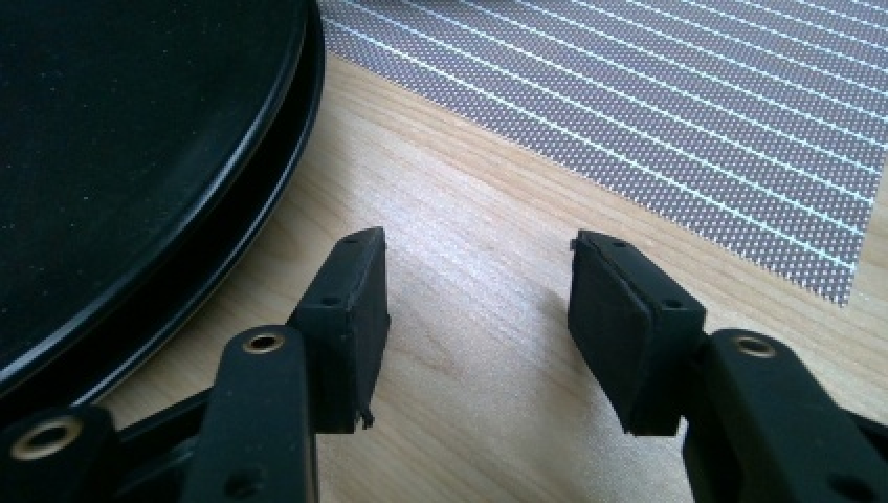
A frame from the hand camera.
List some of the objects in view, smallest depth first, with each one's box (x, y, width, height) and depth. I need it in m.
- black round tray: [0, 0, 325, 425]; 0.109 m
- gray striped woven placemat: [320, 0, 568, 304]; 0.139 m

